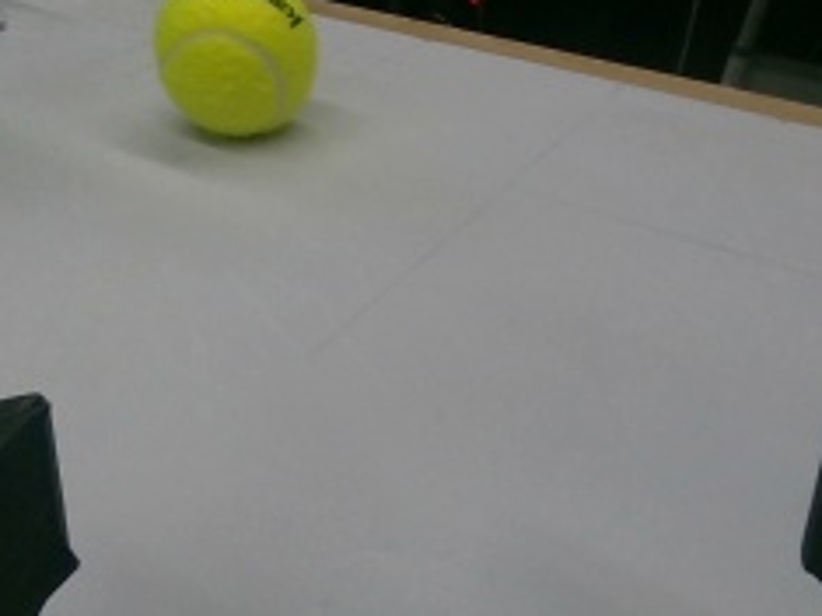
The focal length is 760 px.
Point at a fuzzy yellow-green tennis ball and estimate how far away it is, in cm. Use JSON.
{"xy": [232, 26], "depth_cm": 28.1}
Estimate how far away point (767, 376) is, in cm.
21.7
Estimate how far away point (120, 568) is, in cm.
15.9
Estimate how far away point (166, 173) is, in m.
0.298
